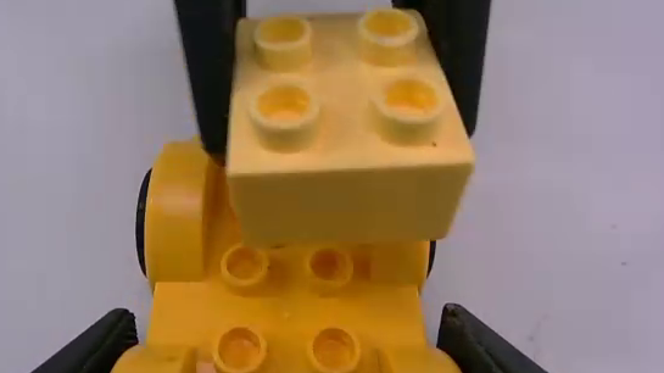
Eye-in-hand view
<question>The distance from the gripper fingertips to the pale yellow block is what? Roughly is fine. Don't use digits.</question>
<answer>Five centimetres</answer>
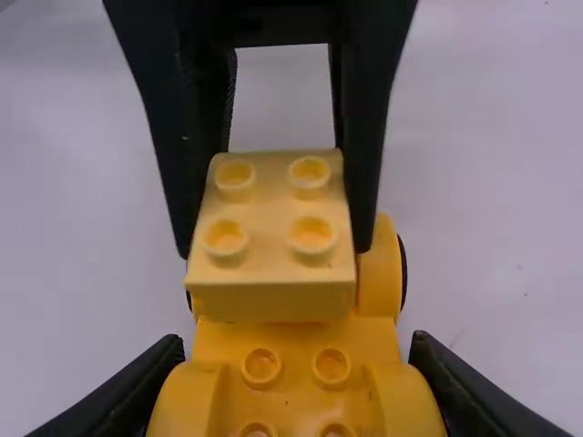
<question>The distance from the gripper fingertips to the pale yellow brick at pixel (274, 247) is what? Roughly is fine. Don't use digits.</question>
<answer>Four centimetres</answer>
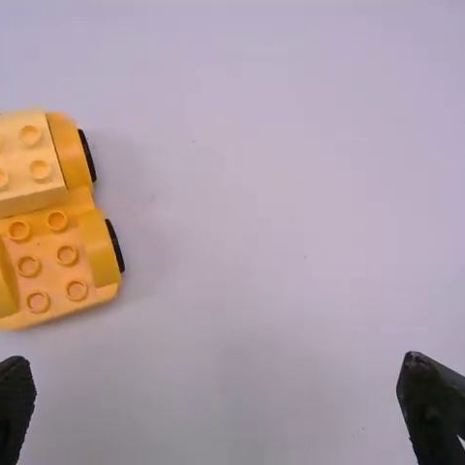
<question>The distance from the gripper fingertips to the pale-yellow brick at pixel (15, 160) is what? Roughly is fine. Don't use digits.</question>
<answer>Twelve centimetres</answer>
